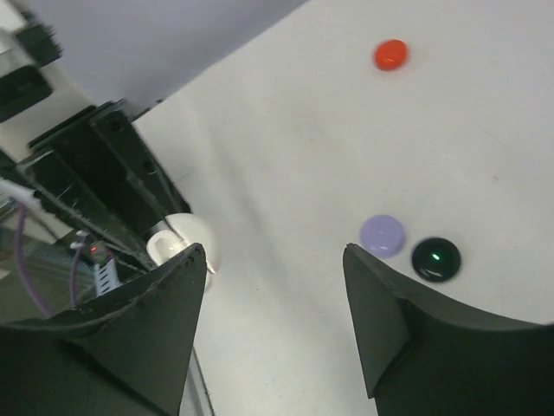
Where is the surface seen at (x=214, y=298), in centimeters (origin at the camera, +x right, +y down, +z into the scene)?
(-8.4, 11.5, 44.0)

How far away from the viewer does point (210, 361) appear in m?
0.405

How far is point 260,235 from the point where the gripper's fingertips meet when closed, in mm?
307

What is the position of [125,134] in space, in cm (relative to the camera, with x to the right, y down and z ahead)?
(-9.9, -4.9, 21.6)

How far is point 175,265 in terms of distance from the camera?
11.3 cm

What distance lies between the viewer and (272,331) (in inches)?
15.51

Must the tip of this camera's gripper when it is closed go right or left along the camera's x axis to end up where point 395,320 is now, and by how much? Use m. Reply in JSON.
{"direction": "right", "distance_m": 0.033}

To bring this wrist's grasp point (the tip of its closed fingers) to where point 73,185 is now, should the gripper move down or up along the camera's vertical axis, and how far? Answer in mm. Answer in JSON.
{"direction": "up", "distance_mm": 33}

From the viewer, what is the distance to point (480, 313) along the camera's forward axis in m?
0.077

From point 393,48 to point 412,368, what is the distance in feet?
1.651

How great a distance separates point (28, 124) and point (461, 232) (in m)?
0.395

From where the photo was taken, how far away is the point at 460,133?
0.413 metres

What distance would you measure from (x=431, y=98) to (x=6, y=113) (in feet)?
1.488

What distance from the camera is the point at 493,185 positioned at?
1.225 feet

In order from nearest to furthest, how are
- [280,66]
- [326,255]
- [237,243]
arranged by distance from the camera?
[326,255], [237,243], [280,66]

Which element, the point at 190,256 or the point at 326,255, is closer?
the point at 190,256

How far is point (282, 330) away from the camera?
0.390 m

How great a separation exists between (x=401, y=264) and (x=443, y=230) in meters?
0.060

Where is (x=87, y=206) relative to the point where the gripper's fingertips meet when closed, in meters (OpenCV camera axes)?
(-0.119, -0.020, 0.062)

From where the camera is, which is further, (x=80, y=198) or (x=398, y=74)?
(x=398, y=74)

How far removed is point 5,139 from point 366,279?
22.1 cm

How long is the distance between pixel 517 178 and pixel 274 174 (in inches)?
11.61

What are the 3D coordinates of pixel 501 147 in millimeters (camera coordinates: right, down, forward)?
(260, -73, 388)

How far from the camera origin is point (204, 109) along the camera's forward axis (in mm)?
607

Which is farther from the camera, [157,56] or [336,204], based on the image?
[157,56]

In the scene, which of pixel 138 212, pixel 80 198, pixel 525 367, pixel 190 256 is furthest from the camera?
pixel 138 212

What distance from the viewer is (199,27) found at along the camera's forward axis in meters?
0.676
